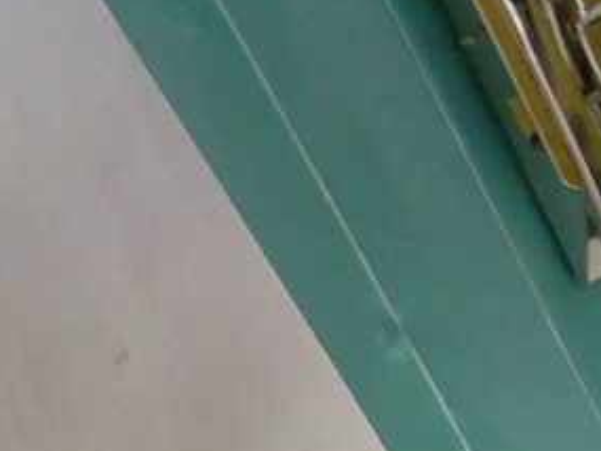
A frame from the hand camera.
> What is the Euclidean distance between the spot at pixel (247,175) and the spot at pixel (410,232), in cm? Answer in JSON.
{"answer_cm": 2.6}
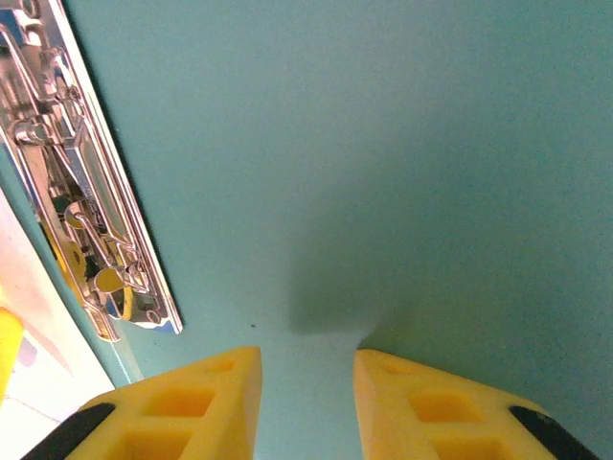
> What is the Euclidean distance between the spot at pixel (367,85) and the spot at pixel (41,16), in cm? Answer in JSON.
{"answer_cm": 7.9}
